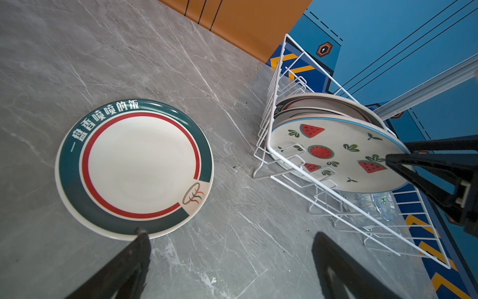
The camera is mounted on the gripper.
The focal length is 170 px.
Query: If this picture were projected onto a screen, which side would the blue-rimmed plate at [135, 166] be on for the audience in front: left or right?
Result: Left.
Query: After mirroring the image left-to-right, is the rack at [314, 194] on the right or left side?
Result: Left.
